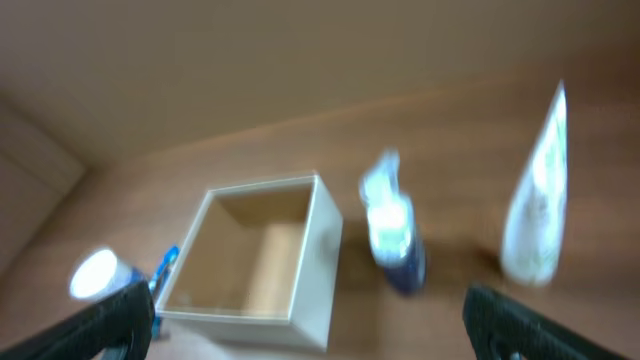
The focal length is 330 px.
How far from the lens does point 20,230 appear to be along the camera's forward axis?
0.849 m

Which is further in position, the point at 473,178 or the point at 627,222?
the point at 473,178

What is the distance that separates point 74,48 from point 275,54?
1.428 ft

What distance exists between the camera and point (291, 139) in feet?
2.154

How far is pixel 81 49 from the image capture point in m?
0.677

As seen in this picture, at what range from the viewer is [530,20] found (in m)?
0.521

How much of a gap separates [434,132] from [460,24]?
0.191 meters

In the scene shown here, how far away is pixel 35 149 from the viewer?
35.37 inches

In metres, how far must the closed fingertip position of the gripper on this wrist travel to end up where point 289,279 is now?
0.378

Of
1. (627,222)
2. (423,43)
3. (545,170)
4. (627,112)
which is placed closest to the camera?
(545,170)

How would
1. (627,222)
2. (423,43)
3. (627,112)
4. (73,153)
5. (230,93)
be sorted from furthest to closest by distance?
(73,153) → (230,93) → (423,43) → (627,112) → (627,222)

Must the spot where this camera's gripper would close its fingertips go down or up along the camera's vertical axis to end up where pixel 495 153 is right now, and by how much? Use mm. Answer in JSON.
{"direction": "up", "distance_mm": 71}

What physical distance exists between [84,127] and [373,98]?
76.9cm

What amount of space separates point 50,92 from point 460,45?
0.928 meters

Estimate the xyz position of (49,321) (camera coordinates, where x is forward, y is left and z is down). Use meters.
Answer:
(0.584, 0.486, 0.259)

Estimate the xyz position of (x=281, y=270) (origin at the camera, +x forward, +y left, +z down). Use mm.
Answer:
(469, 51, 133)

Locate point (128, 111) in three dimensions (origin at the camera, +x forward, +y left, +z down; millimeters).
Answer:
(795, 465, -166)

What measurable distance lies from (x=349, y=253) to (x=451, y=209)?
0.486 ft

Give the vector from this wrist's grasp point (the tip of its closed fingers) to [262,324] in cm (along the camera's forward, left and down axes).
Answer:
(23.8, 5.6, 11.5)

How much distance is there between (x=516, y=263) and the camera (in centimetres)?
31.5

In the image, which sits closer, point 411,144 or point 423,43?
point 411,144

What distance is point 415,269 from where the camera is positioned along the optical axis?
34.5 centimetres

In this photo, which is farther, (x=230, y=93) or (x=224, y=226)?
(x=230, y=93)

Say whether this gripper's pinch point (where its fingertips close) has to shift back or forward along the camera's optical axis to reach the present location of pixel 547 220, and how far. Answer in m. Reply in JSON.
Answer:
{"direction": "forward", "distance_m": 0.161}

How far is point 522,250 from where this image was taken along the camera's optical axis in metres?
0.293

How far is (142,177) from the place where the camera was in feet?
2.589

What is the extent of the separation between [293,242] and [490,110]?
0.373 m
